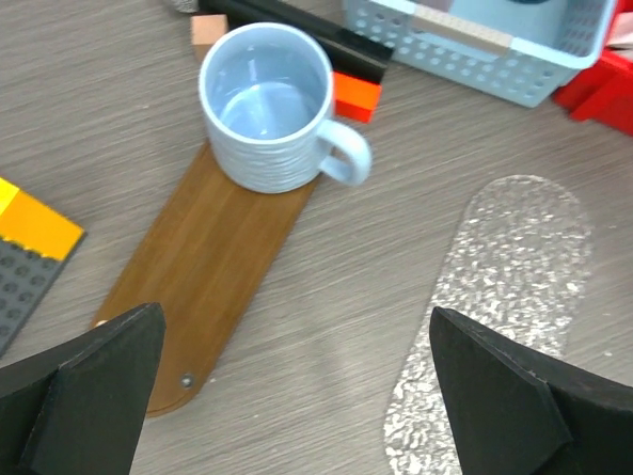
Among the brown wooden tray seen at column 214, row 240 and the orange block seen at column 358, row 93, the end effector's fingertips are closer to the brown wooden tray.
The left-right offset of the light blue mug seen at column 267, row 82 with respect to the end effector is 26 mm left.
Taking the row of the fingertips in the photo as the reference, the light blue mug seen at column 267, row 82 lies above it.
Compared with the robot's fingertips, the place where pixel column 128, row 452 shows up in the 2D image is lower.
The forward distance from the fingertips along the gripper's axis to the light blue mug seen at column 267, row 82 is 279 mm.
